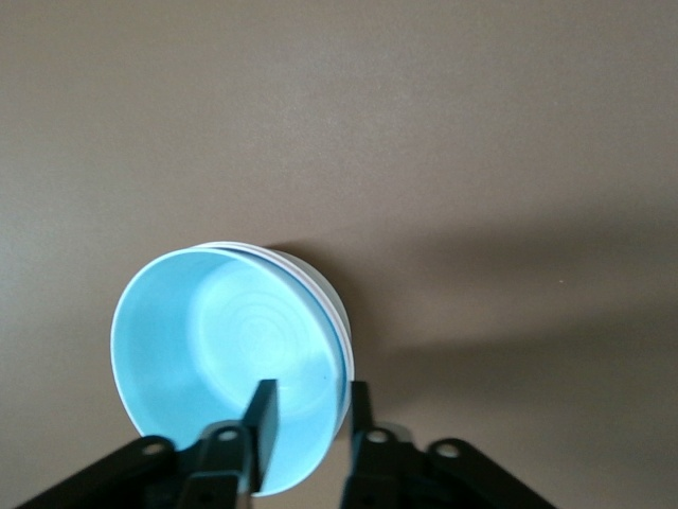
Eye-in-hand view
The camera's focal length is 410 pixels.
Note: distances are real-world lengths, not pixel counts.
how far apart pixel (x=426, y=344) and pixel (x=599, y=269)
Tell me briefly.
I get 0.093 m.
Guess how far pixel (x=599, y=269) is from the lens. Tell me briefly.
0.198 m.
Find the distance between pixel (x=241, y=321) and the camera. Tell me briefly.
0.233 m from the camera.
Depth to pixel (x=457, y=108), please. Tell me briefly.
About 0.202 m from the camera.
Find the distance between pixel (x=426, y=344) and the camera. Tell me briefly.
About 0.225 m from the camera.
